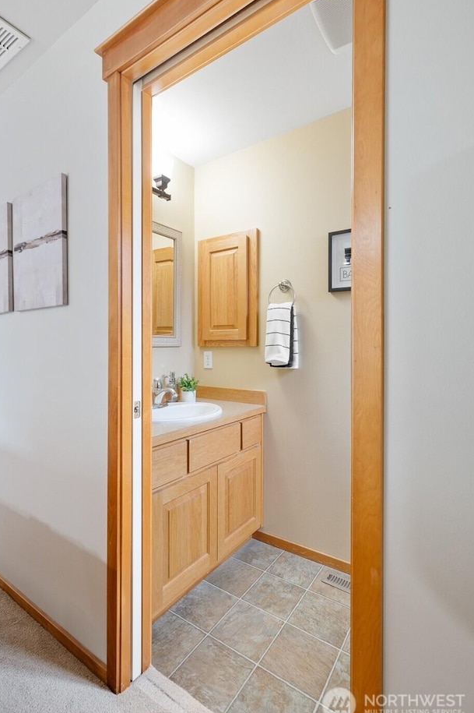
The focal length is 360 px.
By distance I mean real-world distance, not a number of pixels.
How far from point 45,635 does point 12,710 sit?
0.33m

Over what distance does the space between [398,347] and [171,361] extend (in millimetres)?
1889

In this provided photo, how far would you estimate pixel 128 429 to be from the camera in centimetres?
128

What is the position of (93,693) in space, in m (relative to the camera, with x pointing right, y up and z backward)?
(-0.51, -1.20, -1.27)

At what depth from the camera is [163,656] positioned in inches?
58.0

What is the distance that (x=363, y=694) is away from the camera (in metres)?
0.74

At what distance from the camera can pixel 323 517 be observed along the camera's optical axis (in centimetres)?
212

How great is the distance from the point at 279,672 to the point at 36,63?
8.92ft

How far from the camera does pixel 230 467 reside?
198 centimetres

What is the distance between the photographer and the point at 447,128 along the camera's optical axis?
2.18 ft

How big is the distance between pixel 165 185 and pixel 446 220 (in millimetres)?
1998

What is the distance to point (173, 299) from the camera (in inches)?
95.8

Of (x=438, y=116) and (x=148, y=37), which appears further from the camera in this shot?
(x=148, y=37)

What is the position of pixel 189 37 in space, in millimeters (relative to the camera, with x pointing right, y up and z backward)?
(-144, 962, -1070)

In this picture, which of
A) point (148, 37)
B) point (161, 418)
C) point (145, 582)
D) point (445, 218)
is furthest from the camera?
point (161, 418)

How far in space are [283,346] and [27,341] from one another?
4.28 ft

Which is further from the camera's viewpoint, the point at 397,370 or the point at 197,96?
the point at 197,96

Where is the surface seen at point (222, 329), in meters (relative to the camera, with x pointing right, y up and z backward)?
(-0.10, 0.19, -2.46)

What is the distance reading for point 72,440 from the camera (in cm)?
144

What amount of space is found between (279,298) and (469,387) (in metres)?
1.68

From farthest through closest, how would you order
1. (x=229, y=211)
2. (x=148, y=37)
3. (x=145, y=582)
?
1. (x=229, y=211)
2. (x=145, y=582)
3. (x=148, y=37)

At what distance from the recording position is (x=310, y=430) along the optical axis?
7.06 ft

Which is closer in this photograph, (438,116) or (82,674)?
(438,116)
